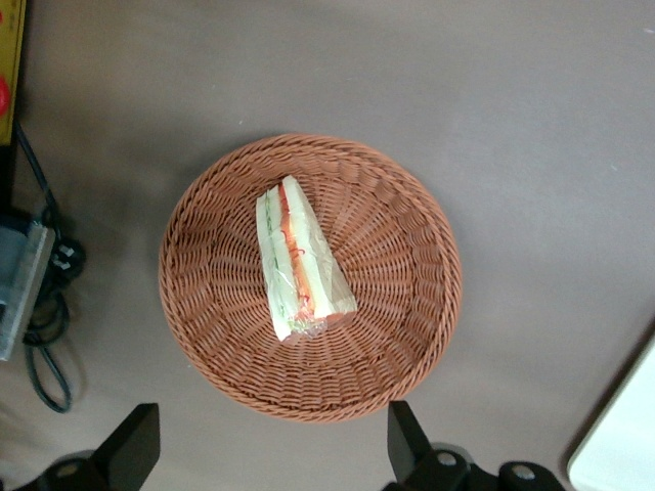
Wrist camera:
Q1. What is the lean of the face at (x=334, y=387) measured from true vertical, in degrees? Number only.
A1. 30

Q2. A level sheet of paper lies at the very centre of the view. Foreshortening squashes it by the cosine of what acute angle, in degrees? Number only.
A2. 14

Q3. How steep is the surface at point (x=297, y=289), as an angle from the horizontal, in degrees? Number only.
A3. 43

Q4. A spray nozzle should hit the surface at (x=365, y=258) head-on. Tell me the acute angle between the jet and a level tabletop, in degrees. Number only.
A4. 84

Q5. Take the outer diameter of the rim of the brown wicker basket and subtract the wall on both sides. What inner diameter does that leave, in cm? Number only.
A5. 27.3

